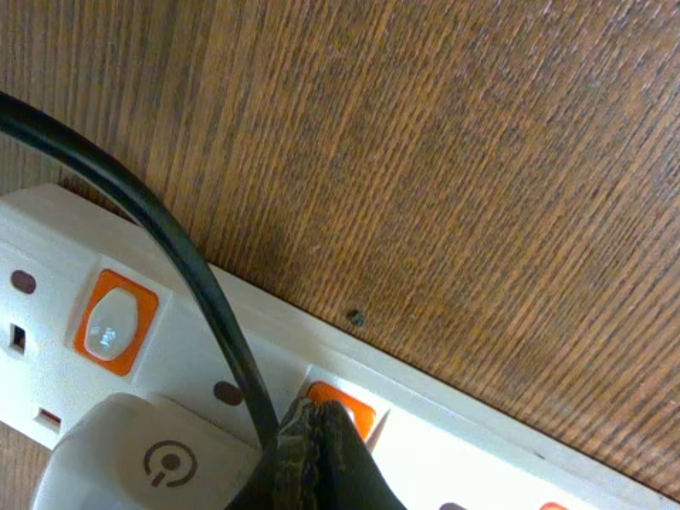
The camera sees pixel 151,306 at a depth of 3.9 inches.
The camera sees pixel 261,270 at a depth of 4.6 inches.
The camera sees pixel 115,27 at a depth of 4.2 inches.
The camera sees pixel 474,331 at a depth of 4.3 inches.
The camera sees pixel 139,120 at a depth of 4.4 inches.
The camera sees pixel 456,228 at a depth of 4.1 inches.
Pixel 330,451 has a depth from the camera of 2.8 inches.
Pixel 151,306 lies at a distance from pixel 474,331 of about 2.9 inches.
